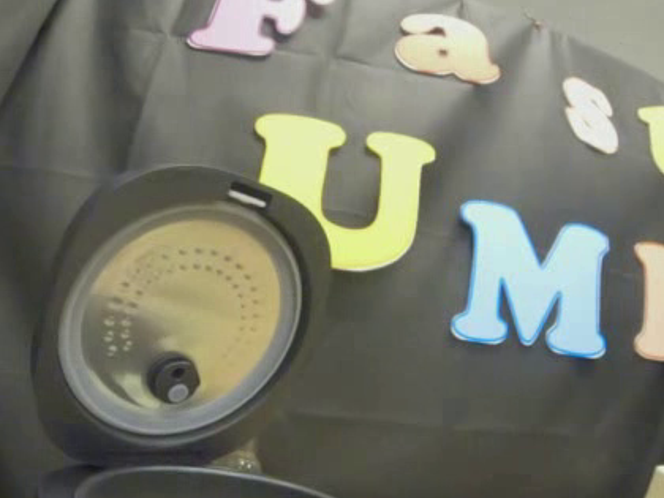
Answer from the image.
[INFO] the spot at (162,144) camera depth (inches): 35
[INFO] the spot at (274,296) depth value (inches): 18
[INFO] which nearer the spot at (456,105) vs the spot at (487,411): spot at (487,411)
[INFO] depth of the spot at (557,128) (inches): 43
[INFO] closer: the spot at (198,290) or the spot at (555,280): spot at (198,290)
